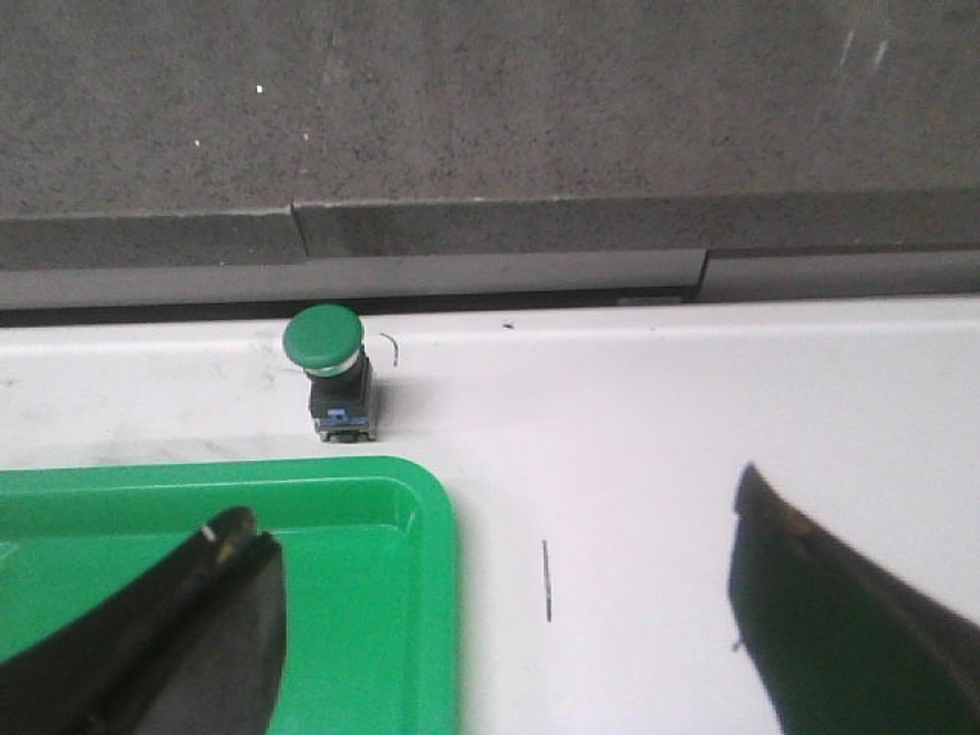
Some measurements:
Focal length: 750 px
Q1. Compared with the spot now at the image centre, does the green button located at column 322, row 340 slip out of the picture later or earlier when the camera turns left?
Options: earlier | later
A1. later

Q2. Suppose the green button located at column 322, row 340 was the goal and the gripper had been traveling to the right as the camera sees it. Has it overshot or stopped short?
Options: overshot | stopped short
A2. overshot

